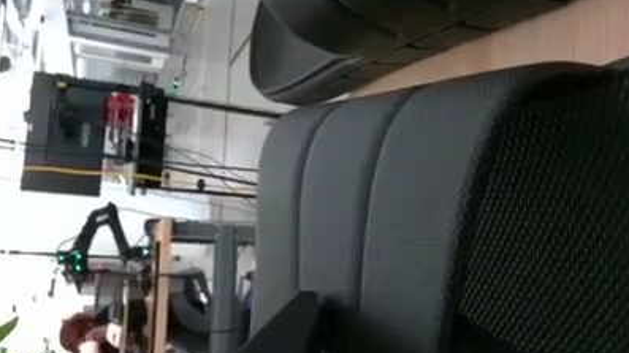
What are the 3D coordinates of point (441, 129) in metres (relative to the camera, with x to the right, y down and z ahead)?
(0.023, -0.009, 0.095)

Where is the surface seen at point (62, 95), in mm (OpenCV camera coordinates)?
(-1114, -353, 2304)

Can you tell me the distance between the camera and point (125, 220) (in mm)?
2601

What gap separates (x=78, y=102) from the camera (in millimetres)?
2336

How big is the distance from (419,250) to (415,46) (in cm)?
10.6

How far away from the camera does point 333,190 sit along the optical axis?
113 mm

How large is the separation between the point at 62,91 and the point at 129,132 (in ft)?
1.065

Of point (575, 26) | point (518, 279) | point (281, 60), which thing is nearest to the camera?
point (518, 279)

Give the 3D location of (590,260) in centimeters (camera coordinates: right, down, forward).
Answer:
(5.6, 1.7, 10.3)

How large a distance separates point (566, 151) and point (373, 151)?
1.54 inches

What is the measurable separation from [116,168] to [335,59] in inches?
93.40

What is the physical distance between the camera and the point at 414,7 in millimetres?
148

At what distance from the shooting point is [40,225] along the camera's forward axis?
2.693 metres

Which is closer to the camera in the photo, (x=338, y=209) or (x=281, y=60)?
(x=338, y=209)

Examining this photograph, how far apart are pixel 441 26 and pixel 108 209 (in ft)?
8.758

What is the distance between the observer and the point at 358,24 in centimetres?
16.2

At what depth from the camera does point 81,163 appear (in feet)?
7.669

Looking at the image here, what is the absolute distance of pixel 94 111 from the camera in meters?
2.368

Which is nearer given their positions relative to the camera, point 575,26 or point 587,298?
point 587,298

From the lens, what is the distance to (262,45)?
0.299 metres

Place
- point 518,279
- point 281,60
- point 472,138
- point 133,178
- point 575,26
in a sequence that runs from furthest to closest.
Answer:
point 133,178 → point 281,60 → point 575,26 → point 518,279 → point 472,138

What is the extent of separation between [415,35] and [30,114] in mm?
2444

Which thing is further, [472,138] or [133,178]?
[133,178]
